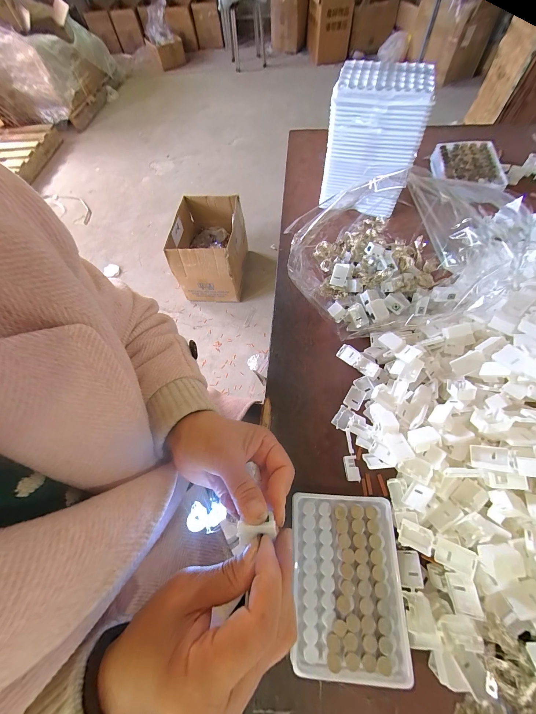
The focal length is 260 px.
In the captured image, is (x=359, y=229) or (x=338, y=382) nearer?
(x=338, y=382)

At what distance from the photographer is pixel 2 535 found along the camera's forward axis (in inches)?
5.24

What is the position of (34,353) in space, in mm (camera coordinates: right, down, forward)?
(-150, -2, 165)

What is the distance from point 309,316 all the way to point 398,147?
271mm

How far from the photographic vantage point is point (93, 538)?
15.5 centimetres

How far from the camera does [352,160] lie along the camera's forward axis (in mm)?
402

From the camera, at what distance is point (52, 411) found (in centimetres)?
16.5

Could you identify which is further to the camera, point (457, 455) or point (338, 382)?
point (338, 382)

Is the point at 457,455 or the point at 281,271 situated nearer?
the point at 457,455

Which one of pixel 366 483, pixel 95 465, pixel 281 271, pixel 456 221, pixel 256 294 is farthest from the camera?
pixel 256 294

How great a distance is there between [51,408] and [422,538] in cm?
31.2

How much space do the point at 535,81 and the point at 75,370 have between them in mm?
1515

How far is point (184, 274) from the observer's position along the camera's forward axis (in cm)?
113.2

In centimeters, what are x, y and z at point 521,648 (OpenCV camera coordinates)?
(17.5, 20.1, 17.7)

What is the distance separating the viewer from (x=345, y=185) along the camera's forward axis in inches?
17.52

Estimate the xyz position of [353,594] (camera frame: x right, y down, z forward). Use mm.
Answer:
(76, 211, 227)

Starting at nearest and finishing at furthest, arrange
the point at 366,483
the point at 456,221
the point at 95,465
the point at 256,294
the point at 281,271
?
the point at 95,465, the point at 366,483, the point at 456,221, the point at 281,271, the point at 256,294

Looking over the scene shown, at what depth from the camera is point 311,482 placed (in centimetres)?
28.5

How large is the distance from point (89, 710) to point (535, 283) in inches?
20.82

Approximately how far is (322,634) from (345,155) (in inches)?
23.16

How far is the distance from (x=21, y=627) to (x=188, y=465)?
123 mm

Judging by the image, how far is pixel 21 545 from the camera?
13.2 centimetres

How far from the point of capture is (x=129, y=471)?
0.712 feet
